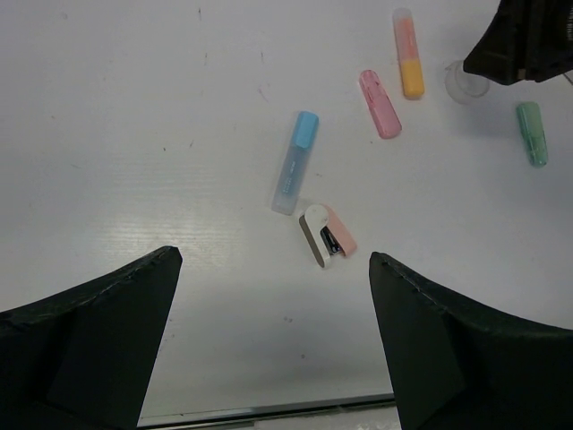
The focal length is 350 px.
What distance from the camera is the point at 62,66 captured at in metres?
0.36

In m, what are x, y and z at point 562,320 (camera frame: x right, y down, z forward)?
(0.333, 0.123, 0.420)

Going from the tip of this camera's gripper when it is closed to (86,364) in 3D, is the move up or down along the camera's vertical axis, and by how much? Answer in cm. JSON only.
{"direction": "down", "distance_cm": 1.8}

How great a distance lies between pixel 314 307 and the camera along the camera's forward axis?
1.216 ft

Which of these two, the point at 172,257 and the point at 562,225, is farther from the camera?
the point at 562,225

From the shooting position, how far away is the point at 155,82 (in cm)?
37.7

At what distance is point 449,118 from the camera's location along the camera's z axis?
0.43 metres

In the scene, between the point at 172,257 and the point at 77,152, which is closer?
the point at 172,257

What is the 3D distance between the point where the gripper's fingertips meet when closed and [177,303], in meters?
0.23

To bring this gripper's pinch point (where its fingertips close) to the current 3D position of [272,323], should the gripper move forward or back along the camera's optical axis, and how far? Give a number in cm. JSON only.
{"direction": "forward", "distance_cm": 21.1}

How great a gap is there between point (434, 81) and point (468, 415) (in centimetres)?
45.1

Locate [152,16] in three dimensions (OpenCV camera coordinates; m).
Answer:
(-0.149, -0.225, 0.388)

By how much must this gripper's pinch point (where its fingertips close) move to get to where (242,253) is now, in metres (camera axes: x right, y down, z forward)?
(-0.040, 0.020, 0.216)

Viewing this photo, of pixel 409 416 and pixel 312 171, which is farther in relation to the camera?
pixel 312 171

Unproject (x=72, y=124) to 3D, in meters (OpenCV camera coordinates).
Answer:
(-0.218, -0.095, 0.355)

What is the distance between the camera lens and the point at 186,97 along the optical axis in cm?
38.0

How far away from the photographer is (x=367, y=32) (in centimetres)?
43.3

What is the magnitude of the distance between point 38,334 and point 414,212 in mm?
393

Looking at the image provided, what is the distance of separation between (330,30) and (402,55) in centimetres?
9.2

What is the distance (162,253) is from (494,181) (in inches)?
16.94

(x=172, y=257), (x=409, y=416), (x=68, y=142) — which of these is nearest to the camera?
(x=409, y=416)

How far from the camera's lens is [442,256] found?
0.41 metres

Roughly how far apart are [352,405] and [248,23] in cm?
43.8

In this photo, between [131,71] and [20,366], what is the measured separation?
14.99 inches

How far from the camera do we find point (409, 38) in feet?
1.40

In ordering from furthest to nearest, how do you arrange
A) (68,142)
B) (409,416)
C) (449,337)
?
(68,142), (409,416), (449,337)

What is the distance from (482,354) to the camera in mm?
63
